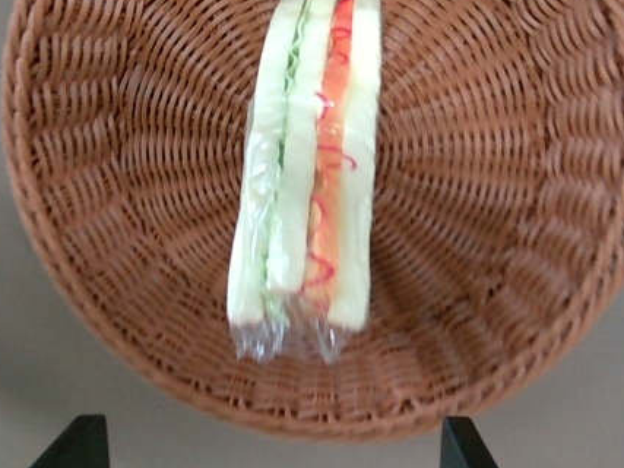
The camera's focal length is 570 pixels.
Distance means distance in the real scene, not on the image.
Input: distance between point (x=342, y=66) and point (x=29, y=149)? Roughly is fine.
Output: 6 inches
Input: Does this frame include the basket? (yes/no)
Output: Yes
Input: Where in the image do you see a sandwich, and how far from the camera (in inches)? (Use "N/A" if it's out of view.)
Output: (x=304, y=163), 8 inches
